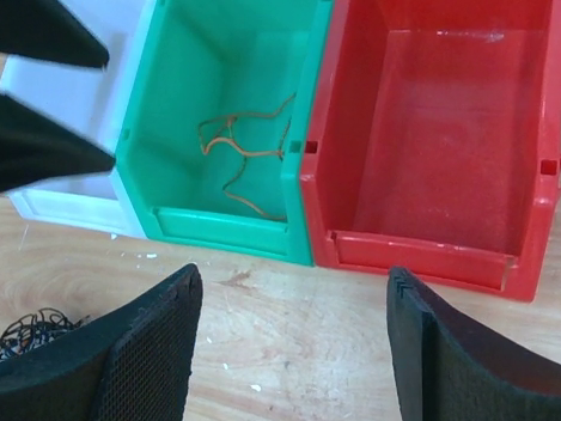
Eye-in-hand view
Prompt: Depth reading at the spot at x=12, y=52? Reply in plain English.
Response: It's 248 mm away.

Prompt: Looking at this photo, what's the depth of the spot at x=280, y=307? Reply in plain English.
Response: Estimated at 337 mm.

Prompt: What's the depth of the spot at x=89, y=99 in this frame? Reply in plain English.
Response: 437 mm, roughly.

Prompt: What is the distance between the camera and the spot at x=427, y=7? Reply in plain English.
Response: Roughly 311 mm.

